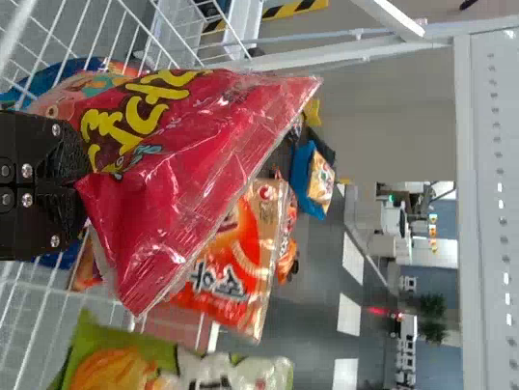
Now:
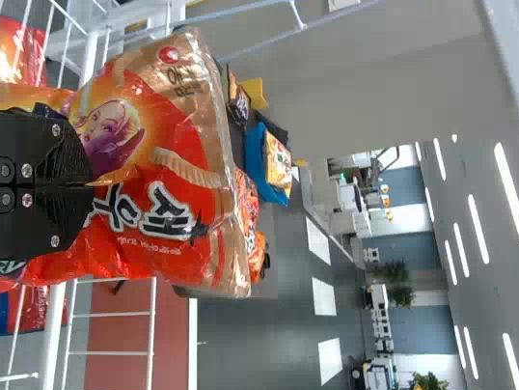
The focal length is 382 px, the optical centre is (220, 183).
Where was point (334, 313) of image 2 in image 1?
[357, 333]
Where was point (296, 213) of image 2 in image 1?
[334, 228]
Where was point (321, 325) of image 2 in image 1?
[341, 342]
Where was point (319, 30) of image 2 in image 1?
[382, 62]
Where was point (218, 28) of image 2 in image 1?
[287, 46]
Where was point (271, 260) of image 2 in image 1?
[300, 267]
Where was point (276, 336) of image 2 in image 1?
[294, 342]
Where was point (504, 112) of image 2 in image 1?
out of view
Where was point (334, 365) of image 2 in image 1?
[347, 384]
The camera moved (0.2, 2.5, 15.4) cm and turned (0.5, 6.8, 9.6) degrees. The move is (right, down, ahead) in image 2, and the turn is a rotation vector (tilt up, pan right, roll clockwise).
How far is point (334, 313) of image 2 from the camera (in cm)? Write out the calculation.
In image 1: (357, 333)
Lens distortion: small
With the camera's turn undone = (357, 333) rotated by (-0.5, -6.8, -9.6) degrees = (330, 311)
Parallax in x = 330 - 334 = -4 px, too small to triangulate
Depth ~ 666.1 cm
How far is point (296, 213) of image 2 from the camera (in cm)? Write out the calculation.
In image 1: (334, 228)
Lens distortion: small
With the camera's turn undone = (334, 228) rotated by (-0.5, -6.8, -9.6) degrees = (292, 215)
Parallax in x = 292 - 296 = -4 px, too small to triangulate
Depth ~ 556.0 cm
